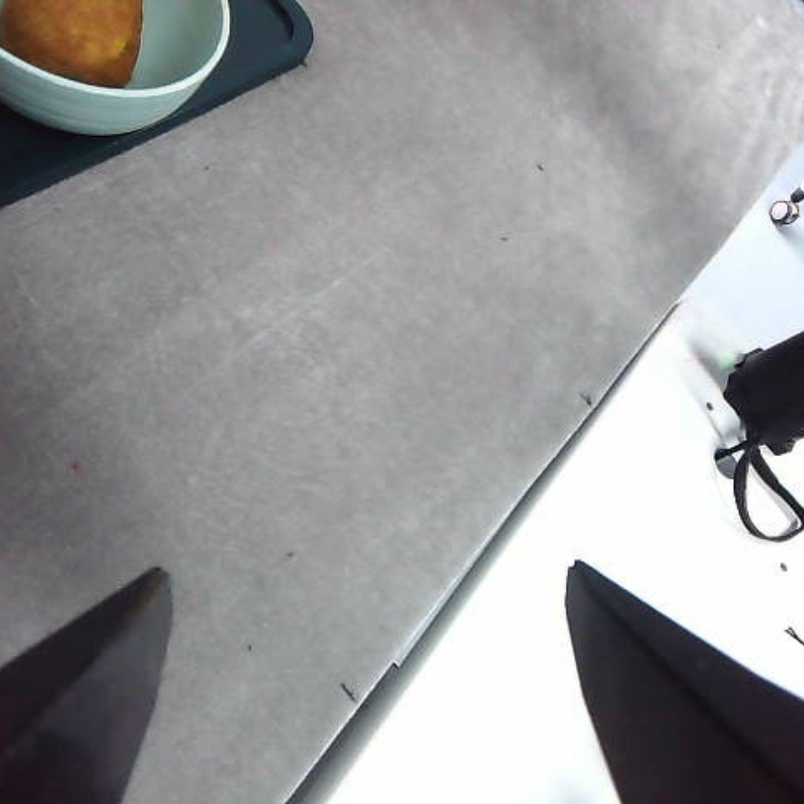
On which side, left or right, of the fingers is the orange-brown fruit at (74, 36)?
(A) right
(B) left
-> (B) left
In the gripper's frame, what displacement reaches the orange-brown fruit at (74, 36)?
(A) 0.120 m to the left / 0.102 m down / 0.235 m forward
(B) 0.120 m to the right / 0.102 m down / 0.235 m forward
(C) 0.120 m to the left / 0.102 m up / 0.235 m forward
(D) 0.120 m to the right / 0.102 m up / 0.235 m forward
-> (C) 0.120 m to the left / 0.102 m up / 0.235 m forward
